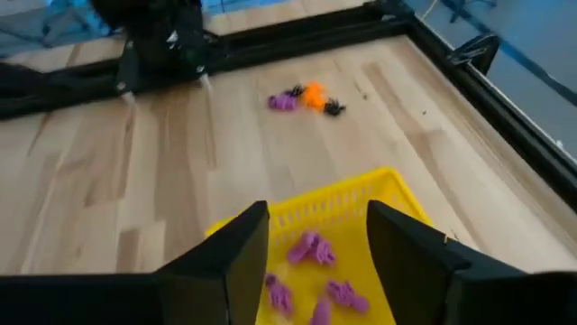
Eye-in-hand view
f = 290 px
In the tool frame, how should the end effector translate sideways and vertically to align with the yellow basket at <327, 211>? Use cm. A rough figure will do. 2 cm right, 7 cm down
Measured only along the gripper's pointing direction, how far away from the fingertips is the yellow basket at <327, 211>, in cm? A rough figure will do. 12 cm
